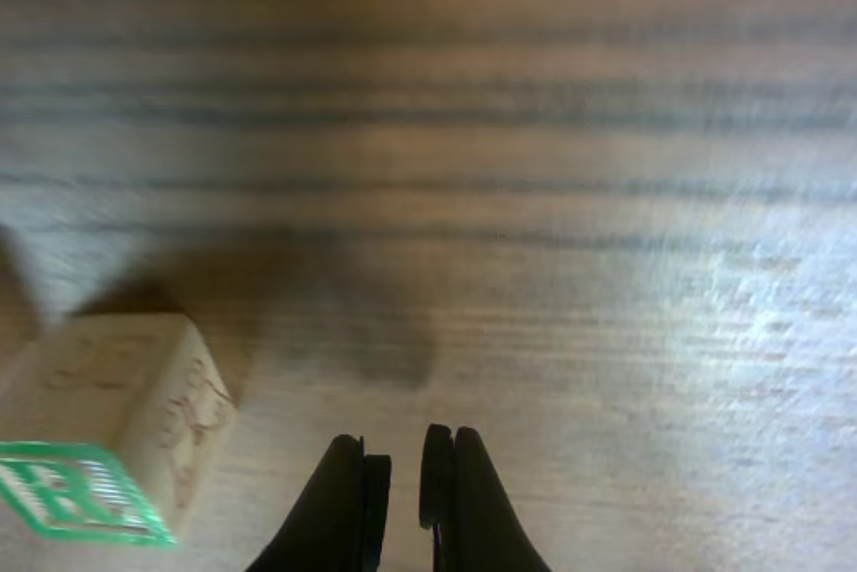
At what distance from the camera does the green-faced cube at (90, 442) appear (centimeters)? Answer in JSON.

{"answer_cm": 8.4}

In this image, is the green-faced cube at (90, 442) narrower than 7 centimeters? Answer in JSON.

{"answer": true}

